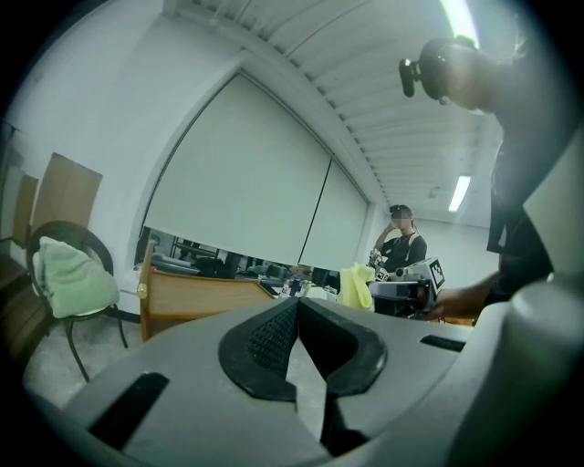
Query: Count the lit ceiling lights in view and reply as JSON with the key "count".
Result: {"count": 2}
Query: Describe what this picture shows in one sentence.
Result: A fisheye view over a gripper's black jaws shows a white-walled room with large pale window blinds, a chair with a light green cloth or cushion on it, a wooden panel, a yellow cloth, a person standing in the background and another person's arm close by on the right.
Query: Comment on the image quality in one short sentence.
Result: The image is slightly soft and hazy, with strong fisheye distortion and dark corners.
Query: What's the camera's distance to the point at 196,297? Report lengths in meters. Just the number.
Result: 0.49
